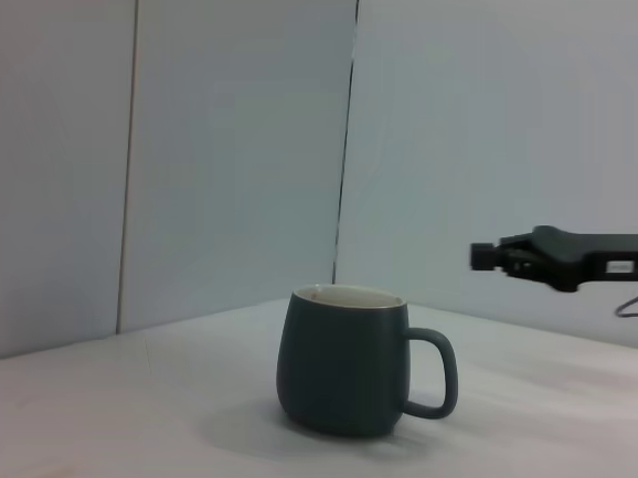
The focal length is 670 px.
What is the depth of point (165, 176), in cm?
67.6
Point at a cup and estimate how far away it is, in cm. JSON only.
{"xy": [347, 335], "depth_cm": 45.2}
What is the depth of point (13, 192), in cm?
54.1
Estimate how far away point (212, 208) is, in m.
0.74
